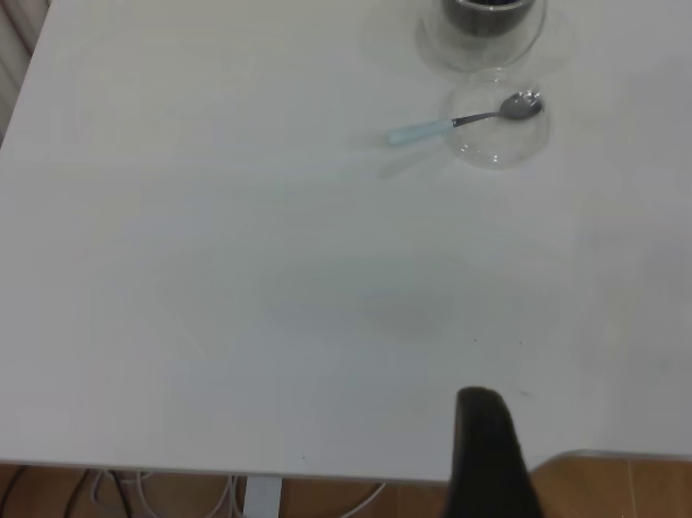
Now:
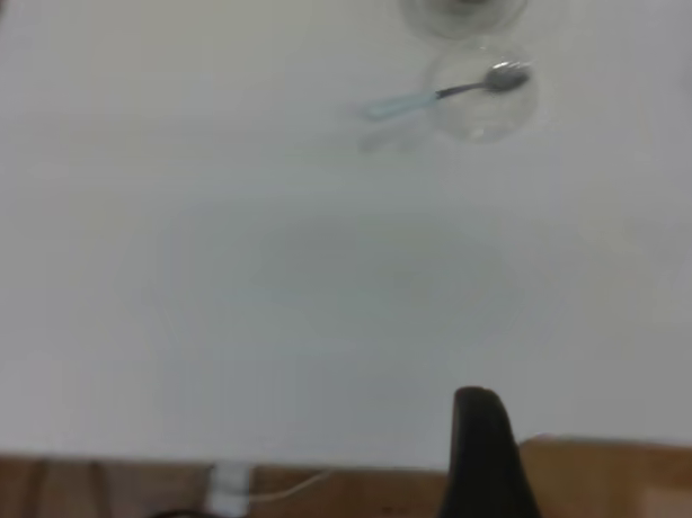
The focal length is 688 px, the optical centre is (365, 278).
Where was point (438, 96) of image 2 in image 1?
[454, 124]
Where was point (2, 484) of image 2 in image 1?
out of view
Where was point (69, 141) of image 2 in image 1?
[101, 175]
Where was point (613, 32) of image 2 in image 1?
[625, 61]
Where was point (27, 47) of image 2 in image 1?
[63, 89]
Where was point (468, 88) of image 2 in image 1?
[483, 116]
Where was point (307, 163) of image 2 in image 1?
[326, 192]
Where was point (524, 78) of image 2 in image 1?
[538, 108]
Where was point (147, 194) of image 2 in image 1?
[174, 223]
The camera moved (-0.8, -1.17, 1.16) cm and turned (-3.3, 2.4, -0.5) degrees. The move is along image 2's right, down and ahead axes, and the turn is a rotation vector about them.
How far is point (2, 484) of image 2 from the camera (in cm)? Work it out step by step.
In image 1: out of view, so can't triangulate
Depth ≈ 134.1 cm
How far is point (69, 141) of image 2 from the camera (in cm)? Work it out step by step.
In image 1: (101, 175)
Lens distortion: small
With the camera's turn undone = (101, 175) rotated by (3.3, -2.4, 0.5) degrees = (65, 129)
Shift in y = 129 − 141 = -12 px
Pixels from centre = 129 − 278 = -149 px
Depth = (focal length × move down − pixels from centre × move ahead) / shift = (688 × (-1.17) − (-149) × 1.16) / (-12) = (-804.96 − (-172.84)) / (-12) = -632.12 / (-12) = 52.7 cm
